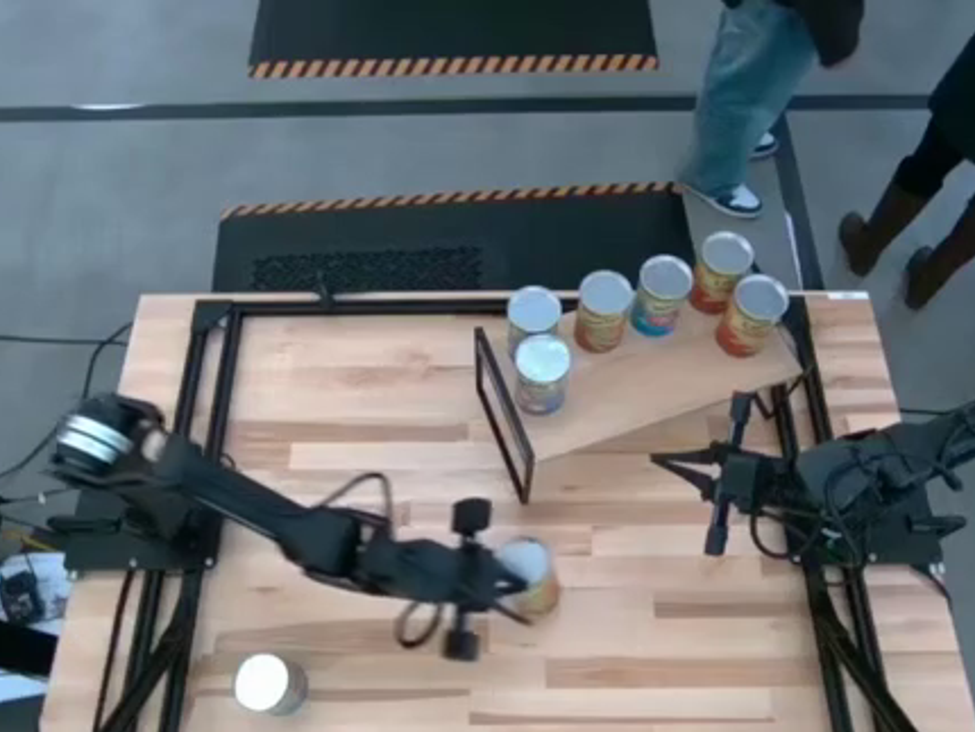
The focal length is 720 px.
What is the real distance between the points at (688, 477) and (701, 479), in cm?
1.8
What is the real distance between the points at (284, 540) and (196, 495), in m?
0.101
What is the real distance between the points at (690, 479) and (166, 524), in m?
0.627
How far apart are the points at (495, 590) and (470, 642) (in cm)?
7.3
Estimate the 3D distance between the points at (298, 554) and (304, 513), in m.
0.041
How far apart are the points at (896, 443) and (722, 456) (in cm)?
17.5
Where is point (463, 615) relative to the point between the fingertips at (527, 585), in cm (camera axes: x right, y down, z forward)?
-7.6, 2.1, -5.4
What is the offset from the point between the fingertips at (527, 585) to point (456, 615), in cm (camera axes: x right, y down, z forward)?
-8.3, 1.9, -5.8
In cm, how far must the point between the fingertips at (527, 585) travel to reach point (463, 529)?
11.5
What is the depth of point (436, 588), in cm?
71.7
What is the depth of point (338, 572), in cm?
75.2
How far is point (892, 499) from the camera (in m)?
0.729
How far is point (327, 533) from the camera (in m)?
0.749
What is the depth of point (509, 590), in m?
0.860
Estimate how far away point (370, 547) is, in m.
0.754
